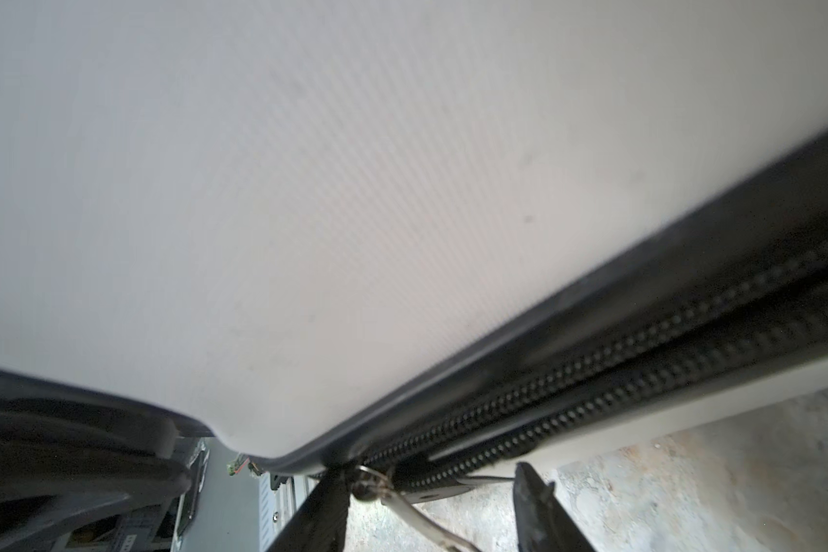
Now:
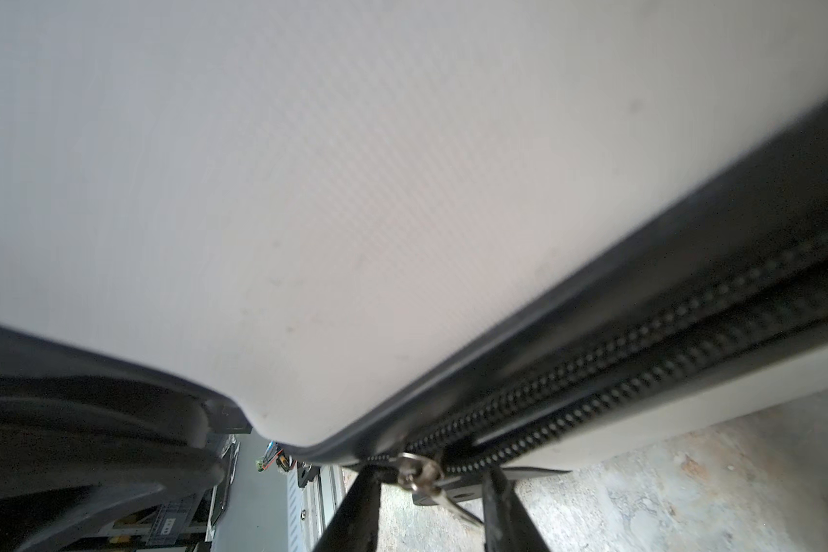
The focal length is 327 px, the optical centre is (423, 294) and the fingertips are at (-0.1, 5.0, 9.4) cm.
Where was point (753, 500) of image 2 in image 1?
[674, 472]
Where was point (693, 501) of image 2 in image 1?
[627, 477]
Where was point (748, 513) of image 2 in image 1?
[670, 484]
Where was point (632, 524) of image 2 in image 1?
[577, 501]
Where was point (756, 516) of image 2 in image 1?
[676, 485]
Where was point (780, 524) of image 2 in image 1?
[693, 491]
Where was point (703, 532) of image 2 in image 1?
[634, 503]
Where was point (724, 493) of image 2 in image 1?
[652, 468]
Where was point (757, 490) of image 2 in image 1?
[677, 464]
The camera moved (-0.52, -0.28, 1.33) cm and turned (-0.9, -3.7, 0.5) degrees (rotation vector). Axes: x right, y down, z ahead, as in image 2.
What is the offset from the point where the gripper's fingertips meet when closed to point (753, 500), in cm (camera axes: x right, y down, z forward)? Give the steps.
Match in image 1: (674, 472)
Lens distortion: small
With the camera's turn undone = (674, 472) rotated by (0.9, 3.7, -0.5) degrees = (709, 472)
Parallax in x = 709 - 753 = -44 px
Pixels from centre = 709 - 423 = 286 px
Depth = (focal length * move right - pixels from centre * move ahead) / parallax = (327 * (-0.52) - 286 * 1.33) / (-44) = (-170.04 - 380.38) / (-44) = -550.42 / (-44) = 12.5 cm
Right of the camera: about 12.7 cm
Down from the camera: about 7.3 cm
From the fingertips = (right, down, depth) - fingertips = (12.7, 7.3, 12.5) - (-0.1, 5.0, 9.4) = (12.8, 2.3, 3.1) cm
Is that point where the fingertips would close? no
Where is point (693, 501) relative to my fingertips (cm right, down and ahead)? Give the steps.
Match in image 1: (627, 477)
Lens distortion: small
With the camera's turn undone = (627, 477) rotated by (0.9, 3.7, -0.5) degrees = (657, 476)
Parallax in x = 657 - 693 = -36 px
Pixels from centre = 657 - 423 = 234 px
Depth = (focal length * move right - pixels from centre * move ahead) / parallax = (327 * (-0.52) - 234 * 1.33) / (-36) = (-170.04 - 311.22) / (-36) = -481.26 / (-36) = 13.4 cm
Right of the camera: about 11.1 cm
Down from the camera: about 7.9 cm
From the fingertips = (right, down, depth) - fingertips = (11.1, 7.9, 13.4) - (-0.1, 5.0, 9.4) = (11.2, 2.9, 4.0) cm
Is that point where the fingertips would close? no
